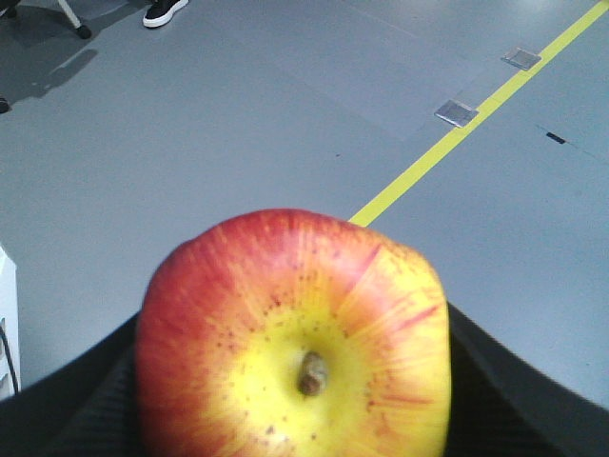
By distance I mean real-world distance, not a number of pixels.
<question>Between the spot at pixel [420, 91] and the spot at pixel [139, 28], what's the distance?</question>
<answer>131 centimeters or so.</answer>
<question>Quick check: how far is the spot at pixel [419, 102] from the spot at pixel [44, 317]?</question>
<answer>Around 144 centimeters, point to point.</answer>
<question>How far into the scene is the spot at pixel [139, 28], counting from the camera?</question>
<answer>217 centimeters.</answer>
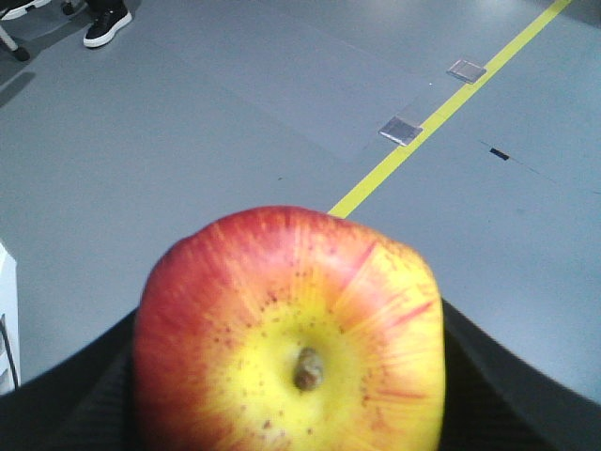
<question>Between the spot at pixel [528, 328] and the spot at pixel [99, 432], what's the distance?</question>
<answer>135 centimeters or so.</answer>
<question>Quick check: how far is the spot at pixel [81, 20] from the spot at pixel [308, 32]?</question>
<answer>Around 109 centimeters, point to point.</answer>
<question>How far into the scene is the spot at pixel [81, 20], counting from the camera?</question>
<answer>222 centimeters.</answer>
